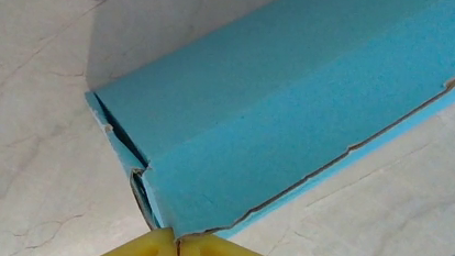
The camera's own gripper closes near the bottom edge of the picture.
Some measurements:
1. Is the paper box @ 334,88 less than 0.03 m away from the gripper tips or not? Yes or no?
No
